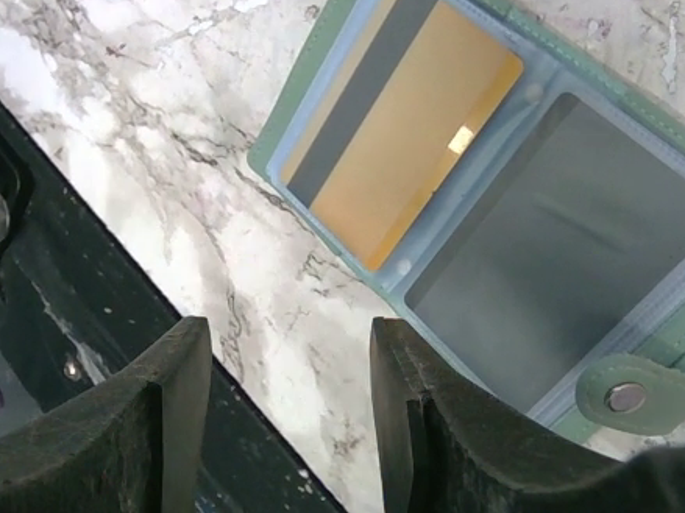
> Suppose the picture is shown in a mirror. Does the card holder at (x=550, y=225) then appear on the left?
yes
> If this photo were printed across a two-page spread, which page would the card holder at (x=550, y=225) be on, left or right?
right
